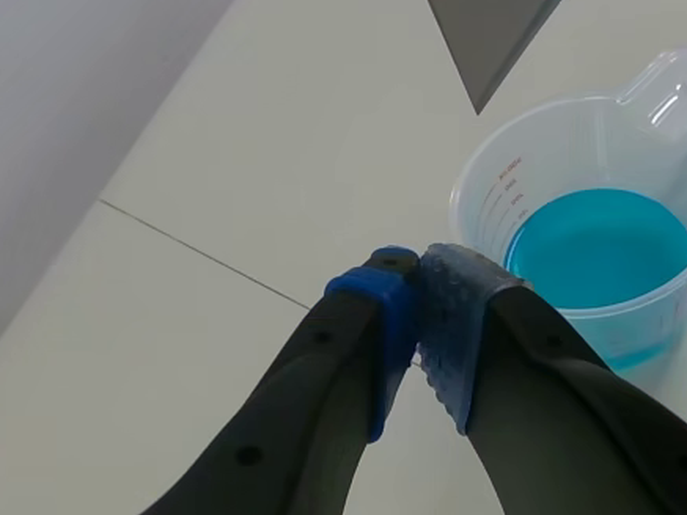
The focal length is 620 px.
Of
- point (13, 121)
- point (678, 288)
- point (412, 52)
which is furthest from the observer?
point (13, 121)

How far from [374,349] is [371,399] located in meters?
0.01

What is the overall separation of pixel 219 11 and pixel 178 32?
0.06 metres

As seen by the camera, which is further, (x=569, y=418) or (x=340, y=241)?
(x=340, y=241)

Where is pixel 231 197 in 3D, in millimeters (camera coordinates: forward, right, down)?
(412, -74, -40)

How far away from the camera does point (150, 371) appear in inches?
14.88

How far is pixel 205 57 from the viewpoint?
0.50 metres

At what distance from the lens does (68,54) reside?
0.56 metres

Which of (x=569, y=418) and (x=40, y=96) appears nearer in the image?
(x=569, y=418)

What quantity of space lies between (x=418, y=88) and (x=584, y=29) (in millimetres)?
101

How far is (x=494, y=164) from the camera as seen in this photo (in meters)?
0.25

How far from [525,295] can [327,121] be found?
12.45 inches

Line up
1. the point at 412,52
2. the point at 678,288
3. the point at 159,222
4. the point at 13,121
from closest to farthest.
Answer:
the point at 678,288
the point at 412,52
the point at 159,222
the point at 13,121

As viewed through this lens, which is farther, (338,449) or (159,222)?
(159,222)

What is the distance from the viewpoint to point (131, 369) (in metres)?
0.39

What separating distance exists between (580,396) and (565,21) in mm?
333

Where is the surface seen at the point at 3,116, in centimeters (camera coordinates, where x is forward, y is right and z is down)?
(53.5, -29.1, -12.1)

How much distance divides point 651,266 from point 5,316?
56.0cm

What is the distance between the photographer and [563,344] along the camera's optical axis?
91mm

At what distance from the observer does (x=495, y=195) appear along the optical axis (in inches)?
9.96

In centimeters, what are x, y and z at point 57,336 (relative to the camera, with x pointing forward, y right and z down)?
(42.8, -19.5, 5.4)

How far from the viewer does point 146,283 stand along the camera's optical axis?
41.1 centimetres

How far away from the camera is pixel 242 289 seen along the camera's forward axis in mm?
373
